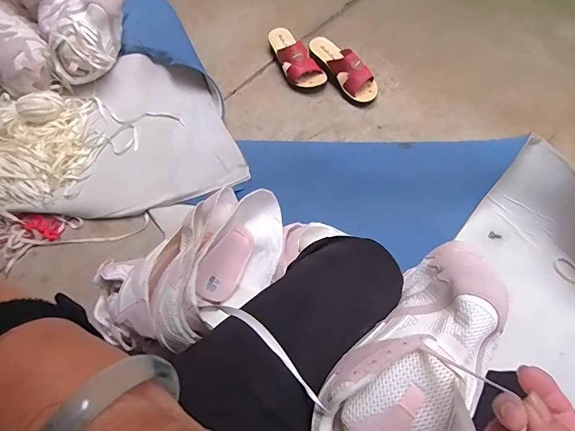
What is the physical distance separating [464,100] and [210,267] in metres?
0.71

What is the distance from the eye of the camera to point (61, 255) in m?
0.90

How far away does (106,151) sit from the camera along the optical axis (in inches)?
37.89

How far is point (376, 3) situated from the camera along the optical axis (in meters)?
1.12

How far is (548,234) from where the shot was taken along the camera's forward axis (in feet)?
2.54

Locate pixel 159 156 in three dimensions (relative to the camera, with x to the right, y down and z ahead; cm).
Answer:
(-29.3, -13.5, 92.7)

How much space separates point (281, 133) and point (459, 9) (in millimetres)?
642

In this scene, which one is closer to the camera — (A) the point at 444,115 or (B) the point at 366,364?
(B) the point at 366,364

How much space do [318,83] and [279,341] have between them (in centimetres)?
78.4

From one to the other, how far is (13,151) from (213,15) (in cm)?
63.7

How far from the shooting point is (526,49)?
0.99 m

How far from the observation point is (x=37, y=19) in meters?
1.03

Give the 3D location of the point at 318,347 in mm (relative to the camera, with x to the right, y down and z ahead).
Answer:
(29, 124, 369)

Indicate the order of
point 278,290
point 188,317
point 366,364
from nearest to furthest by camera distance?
point 366,364
point 278,290
point 188,317

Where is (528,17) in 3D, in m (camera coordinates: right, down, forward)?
(0.664, -0.545, 1.050)

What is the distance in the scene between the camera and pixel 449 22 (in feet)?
3.52

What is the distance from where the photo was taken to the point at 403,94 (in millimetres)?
983

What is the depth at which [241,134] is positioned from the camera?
0.98 meters

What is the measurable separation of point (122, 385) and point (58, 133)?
1.00 metres

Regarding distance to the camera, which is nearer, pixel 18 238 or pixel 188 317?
pixel 188 317

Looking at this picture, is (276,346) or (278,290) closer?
(276,346)

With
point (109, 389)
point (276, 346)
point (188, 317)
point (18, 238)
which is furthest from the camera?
point (18, 238)

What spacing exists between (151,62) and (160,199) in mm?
379
